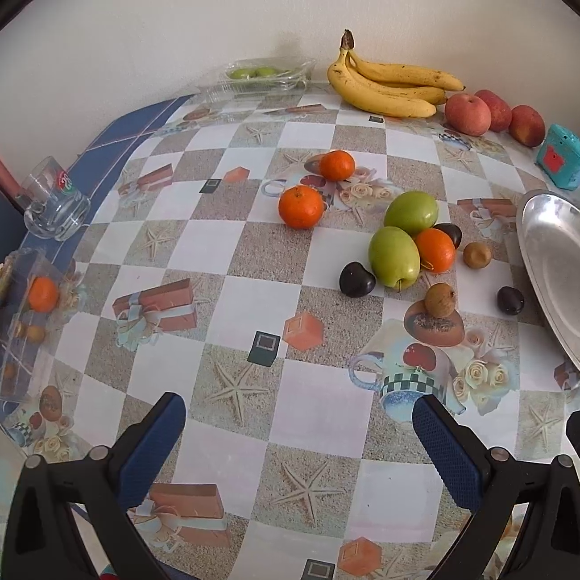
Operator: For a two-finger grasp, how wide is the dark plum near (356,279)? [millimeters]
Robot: Something like 27 millimeters.
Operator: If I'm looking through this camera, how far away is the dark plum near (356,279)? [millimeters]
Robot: About 198 millimeters from the camera.
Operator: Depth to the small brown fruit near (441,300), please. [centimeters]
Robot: Roughly 18.2 centimeters.
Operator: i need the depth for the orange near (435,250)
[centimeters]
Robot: Around 18.9 centimeters.
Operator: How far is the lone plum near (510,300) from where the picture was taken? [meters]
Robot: About 0.179 meters.
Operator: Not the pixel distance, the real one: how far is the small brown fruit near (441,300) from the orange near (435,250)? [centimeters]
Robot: It's about 4.0 centimeters.
